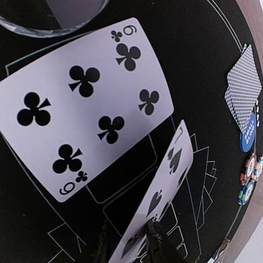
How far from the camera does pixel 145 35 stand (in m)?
0.09

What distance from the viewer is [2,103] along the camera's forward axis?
0.200ft

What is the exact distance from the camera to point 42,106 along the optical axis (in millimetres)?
70

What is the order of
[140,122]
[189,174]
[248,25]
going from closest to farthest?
[140,122] → [189,174] → [248,25]

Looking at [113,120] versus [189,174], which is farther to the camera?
[189,174]

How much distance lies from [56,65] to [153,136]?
0.217ft

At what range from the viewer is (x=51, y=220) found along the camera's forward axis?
0.266 feet

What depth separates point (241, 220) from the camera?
0.914 ft

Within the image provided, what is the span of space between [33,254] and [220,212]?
0.20 metres

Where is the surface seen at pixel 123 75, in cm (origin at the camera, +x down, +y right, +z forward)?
(-2.8, -0.4, 9.0)

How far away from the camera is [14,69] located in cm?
6.2

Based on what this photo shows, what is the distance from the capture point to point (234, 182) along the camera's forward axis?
0.654ft

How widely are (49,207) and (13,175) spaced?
0.02 m

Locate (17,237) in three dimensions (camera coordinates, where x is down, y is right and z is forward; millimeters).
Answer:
(54, -57, 71)

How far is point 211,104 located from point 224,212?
152mm

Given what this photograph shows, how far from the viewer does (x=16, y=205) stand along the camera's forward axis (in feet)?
0.23

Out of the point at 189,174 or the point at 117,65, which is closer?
the point at 117,65
